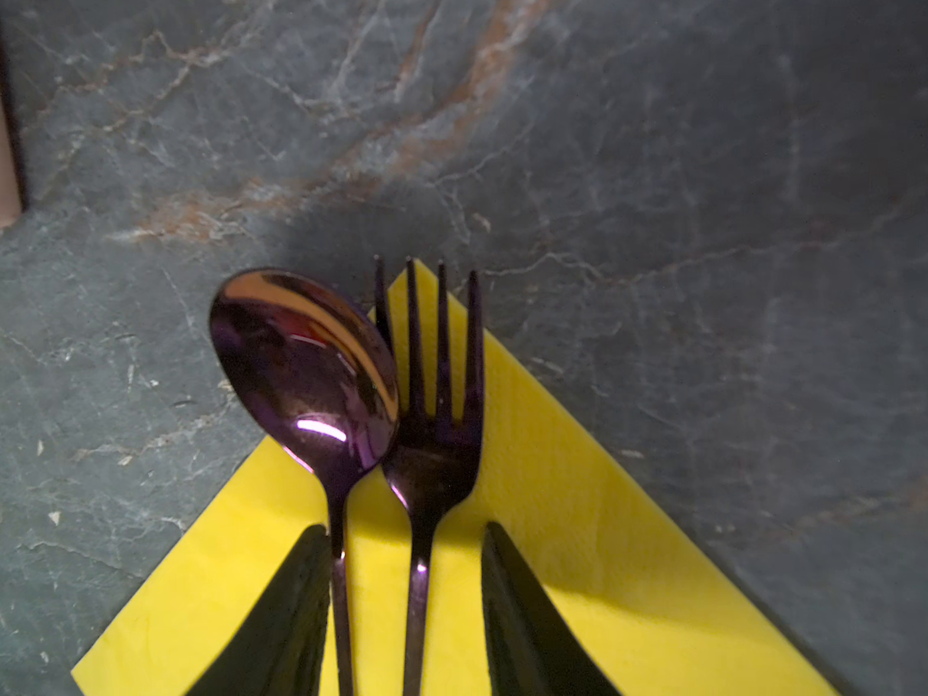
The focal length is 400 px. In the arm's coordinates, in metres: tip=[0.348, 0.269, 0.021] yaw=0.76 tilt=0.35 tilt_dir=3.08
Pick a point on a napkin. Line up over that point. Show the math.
Napkin: at (661, 620)
Where the gripper would land: (404, 541)
Offset right in the image ≈ 0.060 m
Offset up in the image ≈ -0.013 m
Image right, in the arm's axes = (cos(yaw), sin(yaw)) = (cos(0.76), sin(0.76)) = (0.725, 0.689)
Image up, in the arm's axes = (-sin(yaw), cos(yaw)) = (-0.689, 0.725)
Move = offset right × image right + offset up × image up = 0.060 × (0.725, 0.689) + (-0.013) × (-0.689, 0.725) = (0.052, 0.032) m
New position = tip + move = (0.348, 0.269) + (0.052, 0.032) = (0.400, 0.301) m
Length of the move = √(0.052² + 0.032²) = 0.061 m
Already lined up (within 0.02 m)? 0.061 ≥ 0.02, so no
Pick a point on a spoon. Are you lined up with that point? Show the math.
Spoon: at (307, 362)
Where the gripper would land: (404, 541)
Offset right in the image ≈ -0.015 m
Offset up in the image ≈ 0.046 m
Image right, in the arm's axes = (cos(yaw), sin(yaw)) = (cos(0.76), sin(0.76)) = (0.725, 0.689)
Image up, in the arm's axes = (-sin(yaw), cos(yaw)) = (-0.689, 0.725)
Move = offset right × image right + offset up × image up = -0.015 × (0.725, 0.689) + 0.046 × (-0.689, 0.725) = (-0.043, 0.023) m
New position = tip + move = (0.348, 0.269) + (-0.043, 0.023) = (0.305, 0.292) m
Length of the move = √((-0.043)² + 0.023²) = 0.049 m
Lined up (within 0.02 m)? 0.049 ≥ 0.02, so no
